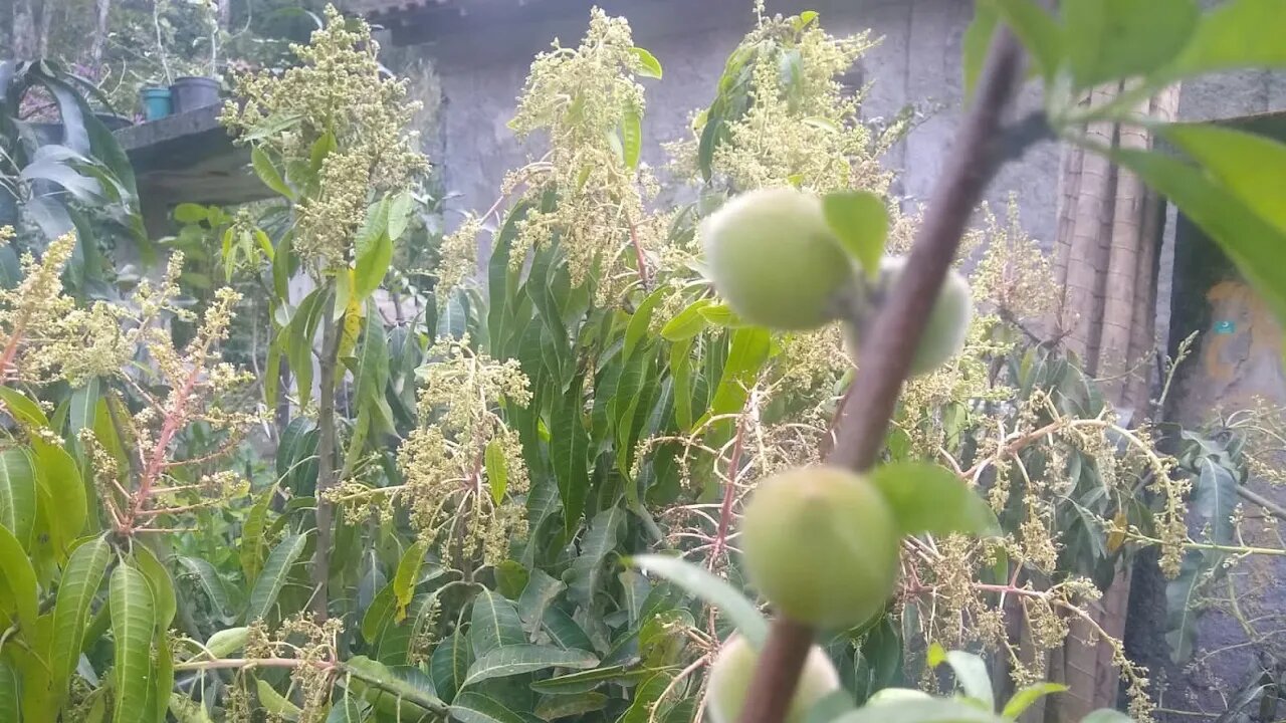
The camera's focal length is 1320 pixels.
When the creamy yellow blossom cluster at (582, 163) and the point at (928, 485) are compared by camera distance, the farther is the creamy yellow blossom cluster at (582, 163).
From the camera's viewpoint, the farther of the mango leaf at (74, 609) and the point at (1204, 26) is the mango leaf at (74, 609).
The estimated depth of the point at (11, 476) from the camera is 1.27 metres.
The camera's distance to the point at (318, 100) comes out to 1.43 metres.
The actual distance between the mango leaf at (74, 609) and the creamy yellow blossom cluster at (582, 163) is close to 0.66 metres.
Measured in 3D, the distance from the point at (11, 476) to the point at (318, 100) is 0.50 metres.
